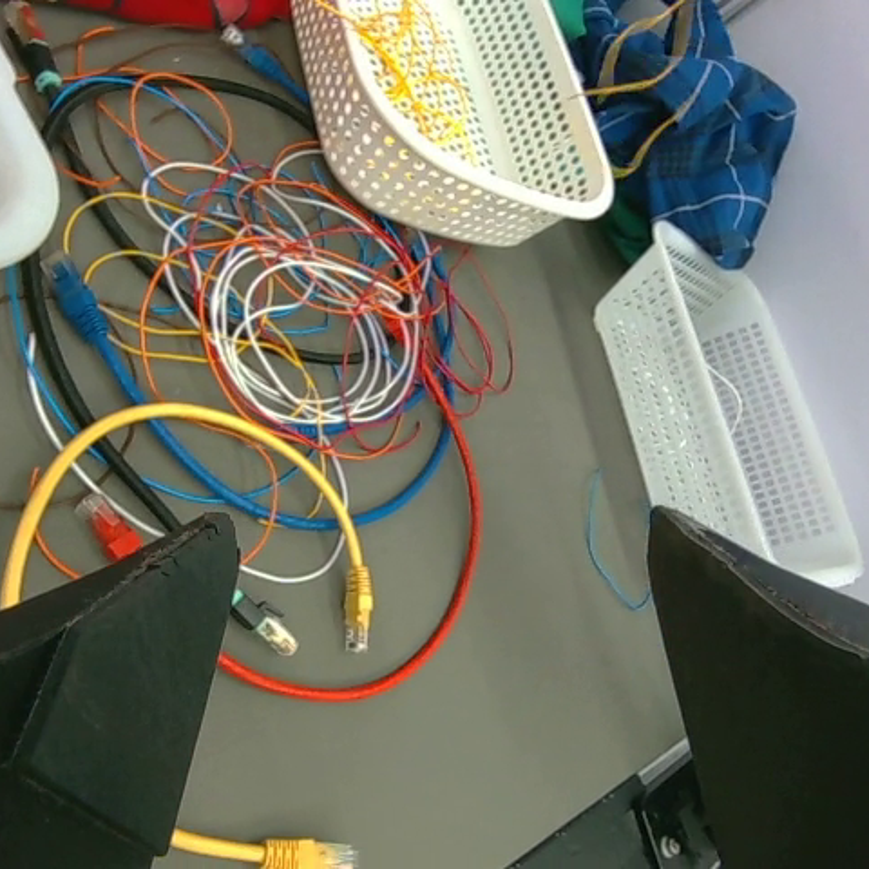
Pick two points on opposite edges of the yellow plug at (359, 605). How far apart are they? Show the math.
True span ~ 4.4 cm
Edges: (359, 565), (359, 652)
Span in pixels = 652 - 565 = 87 px
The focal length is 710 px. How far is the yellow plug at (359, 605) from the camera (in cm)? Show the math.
Depth = focal length * true span / span in pixels = 710 * 4.4 / 87 = 35.9 cm
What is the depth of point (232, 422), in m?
0.349
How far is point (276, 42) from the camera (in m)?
0.509
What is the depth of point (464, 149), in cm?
60.0
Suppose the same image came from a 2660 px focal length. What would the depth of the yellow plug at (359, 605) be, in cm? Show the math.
Depth = focal length * true span / span in pixels = 2660 * 4.4 / 87 = 134.5 cm
